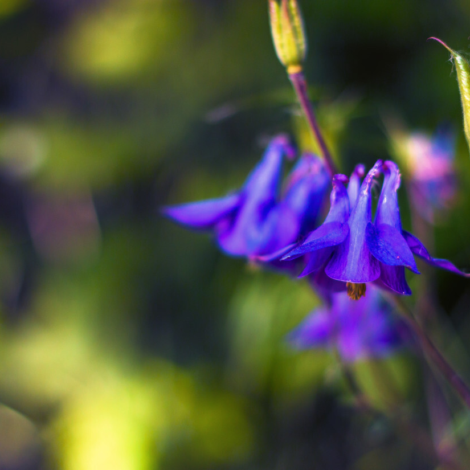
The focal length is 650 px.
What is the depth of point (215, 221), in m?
0.185
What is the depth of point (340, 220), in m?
0.150
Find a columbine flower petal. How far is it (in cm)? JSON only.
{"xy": [355, 242], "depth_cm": 14.5}
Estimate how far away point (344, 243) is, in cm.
14.7
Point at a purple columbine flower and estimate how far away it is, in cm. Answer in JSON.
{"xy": [365, 237], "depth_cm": 14.5}
